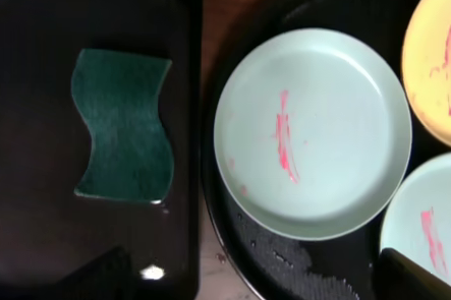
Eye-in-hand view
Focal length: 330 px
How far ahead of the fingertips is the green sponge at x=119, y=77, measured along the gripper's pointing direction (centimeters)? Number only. 17.7
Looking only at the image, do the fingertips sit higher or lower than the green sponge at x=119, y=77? Lower.
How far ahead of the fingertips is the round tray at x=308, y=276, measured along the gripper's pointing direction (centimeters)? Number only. 15.8
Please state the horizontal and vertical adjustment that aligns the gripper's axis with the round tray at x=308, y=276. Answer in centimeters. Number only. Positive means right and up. (5.3, -17.6)
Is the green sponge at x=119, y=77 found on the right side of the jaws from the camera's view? No.
